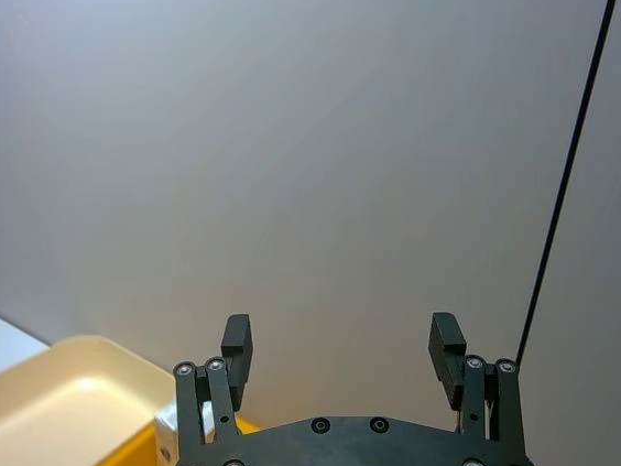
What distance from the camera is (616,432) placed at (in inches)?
12.81

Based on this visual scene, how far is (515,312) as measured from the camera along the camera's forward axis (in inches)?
13.37

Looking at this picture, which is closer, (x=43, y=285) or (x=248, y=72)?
(x=248, y=72)

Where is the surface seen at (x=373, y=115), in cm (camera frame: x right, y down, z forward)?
(5.2, -9.6, 35.4)

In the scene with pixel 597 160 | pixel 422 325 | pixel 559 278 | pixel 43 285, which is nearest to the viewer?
pixel 597 160

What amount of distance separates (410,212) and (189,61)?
26.6cm

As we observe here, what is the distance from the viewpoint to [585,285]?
12.11 inches

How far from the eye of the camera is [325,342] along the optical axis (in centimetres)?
45.3

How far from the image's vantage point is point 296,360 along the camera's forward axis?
0.484 metres

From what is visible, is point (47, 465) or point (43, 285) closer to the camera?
point (47, 465)

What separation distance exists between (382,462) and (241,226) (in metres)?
0.373

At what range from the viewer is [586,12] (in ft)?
0.870

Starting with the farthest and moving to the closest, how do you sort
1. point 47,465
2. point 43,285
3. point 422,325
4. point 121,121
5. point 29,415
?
point 43,285 > point 29,415 > point 47,465 > point 121,121 > point 422,325

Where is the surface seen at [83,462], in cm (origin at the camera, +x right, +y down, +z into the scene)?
(-30.1, 30.4, 56.5)

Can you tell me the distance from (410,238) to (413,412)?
0.181 metres

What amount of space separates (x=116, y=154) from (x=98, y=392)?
384 millimetres

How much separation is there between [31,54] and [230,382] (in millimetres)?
599

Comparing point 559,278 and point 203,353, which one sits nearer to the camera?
point 559,278

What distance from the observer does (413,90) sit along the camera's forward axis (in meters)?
0.332

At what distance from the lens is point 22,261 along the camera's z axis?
747 mm

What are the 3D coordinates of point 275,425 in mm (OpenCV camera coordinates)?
(-44, 243, 538)

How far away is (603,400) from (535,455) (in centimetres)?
8.3

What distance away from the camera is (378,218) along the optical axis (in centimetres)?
38.0
